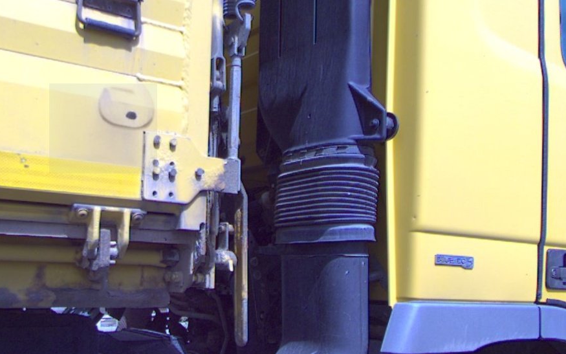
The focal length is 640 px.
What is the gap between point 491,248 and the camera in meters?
1.70

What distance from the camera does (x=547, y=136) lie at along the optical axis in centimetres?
204

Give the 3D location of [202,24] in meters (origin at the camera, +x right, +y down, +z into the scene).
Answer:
(-0.15, -0.27, 1.23)

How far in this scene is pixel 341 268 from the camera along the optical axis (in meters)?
1.61

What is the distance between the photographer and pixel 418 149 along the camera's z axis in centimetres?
178

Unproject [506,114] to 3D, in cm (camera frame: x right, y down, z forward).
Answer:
(57, -15, 182)

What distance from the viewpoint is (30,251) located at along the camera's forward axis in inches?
51.9

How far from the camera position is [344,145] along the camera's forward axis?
166cm

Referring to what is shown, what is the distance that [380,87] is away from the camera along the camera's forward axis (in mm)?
1742

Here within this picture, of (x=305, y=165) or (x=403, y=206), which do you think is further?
(x=305, y=165)

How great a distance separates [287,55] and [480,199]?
2.17 ft

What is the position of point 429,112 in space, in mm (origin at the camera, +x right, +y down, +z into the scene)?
(324, -133, 1560)

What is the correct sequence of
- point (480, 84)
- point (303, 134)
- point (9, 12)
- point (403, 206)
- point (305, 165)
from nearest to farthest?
point (9, 12) < point (403, 206) < point (305, 165) < point (303, 134) < point (480, 84)

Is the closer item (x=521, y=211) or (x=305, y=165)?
(x=305, y=165)

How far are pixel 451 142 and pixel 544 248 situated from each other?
26.8 inches

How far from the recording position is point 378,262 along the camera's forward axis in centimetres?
178

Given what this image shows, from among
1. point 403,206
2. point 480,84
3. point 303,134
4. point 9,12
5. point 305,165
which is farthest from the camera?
point 480,84

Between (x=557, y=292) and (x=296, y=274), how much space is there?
897 mm

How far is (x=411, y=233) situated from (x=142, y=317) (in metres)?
1.99

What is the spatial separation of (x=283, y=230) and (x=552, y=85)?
937 mm

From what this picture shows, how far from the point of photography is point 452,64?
175 cm

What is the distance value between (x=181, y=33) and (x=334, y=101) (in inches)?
21.7
